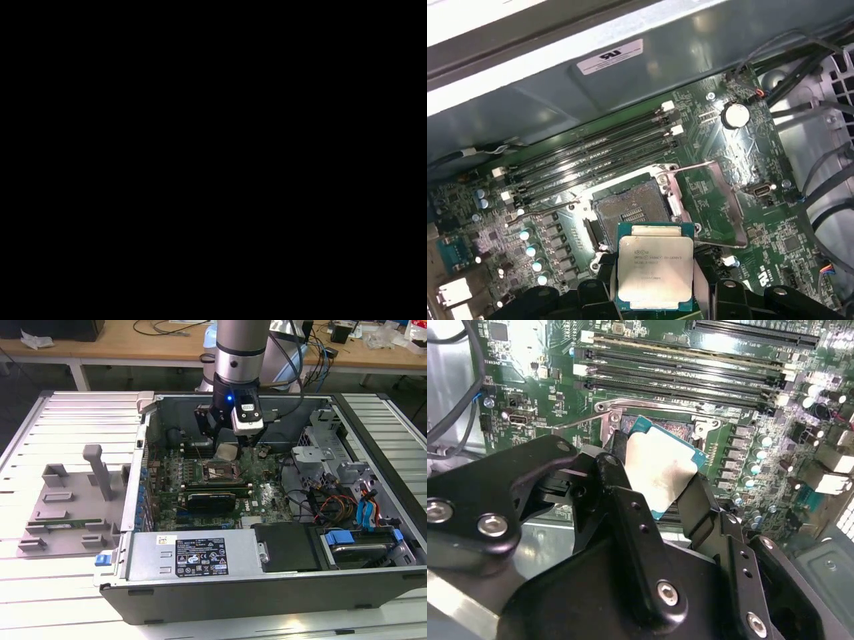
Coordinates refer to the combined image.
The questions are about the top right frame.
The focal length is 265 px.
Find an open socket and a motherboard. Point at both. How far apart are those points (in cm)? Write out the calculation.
Open socket: at (630, 209), depth: about 23.0 cm
Motherboard: at (774, 230), depth: about 23.4 cm
Offset across the image: about 13.0 cm
Depth offset = 23.4 - 23.0 = 0.4 cm
Distance = sqrt(offset across the image^2 + depth offset^2) = sqrt(13.0^2 + 0.4^2) = 13.0 cm
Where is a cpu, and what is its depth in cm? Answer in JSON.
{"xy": [655, 263], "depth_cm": 14.5}
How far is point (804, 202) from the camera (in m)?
0.21
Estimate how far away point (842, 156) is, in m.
0.25
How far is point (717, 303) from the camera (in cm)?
9.4
